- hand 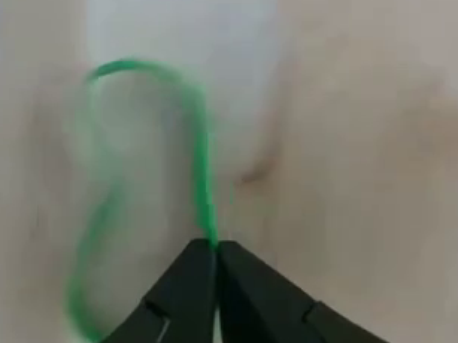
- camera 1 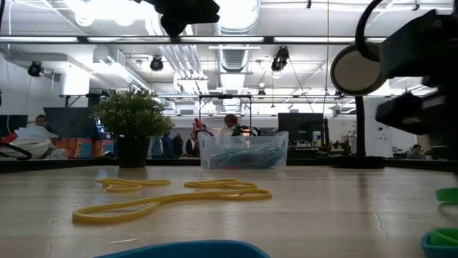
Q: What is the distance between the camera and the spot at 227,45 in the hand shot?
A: 10.8 cm
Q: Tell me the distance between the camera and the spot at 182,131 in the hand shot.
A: 10.7 cm
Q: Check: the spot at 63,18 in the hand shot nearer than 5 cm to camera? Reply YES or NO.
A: NO
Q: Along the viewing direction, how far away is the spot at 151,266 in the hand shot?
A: 10.7 cm
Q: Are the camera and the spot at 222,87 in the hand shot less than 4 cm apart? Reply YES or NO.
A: NO
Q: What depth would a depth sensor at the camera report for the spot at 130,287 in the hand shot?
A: 10.7 cm
